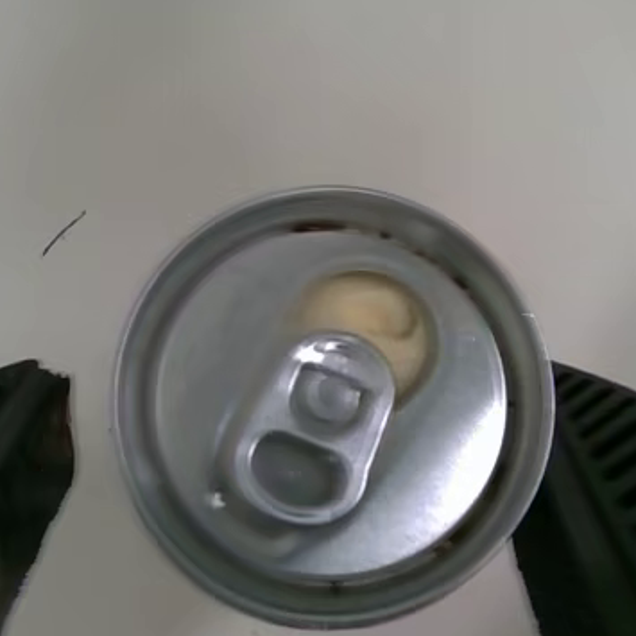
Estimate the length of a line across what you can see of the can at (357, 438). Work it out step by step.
Actual size ≈ 6.0 cm
Endpoints: (185, 244), (475, 570)
Size in the image = √((475 - 185)² + (570 - 244)²) = 436 px
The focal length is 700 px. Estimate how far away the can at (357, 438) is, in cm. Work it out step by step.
Depth = focal length × actual size / size in the image = 700 × 6.0 / 436 = 9.6 cm
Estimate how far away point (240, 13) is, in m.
0.283
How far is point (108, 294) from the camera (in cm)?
24.5
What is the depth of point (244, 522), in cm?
9.3
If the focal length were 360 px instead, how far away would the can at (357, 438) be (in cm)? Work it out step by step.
Depth = focal length × actual size / size in the image = 360 × 6.0 / 436 = 5.0 cm
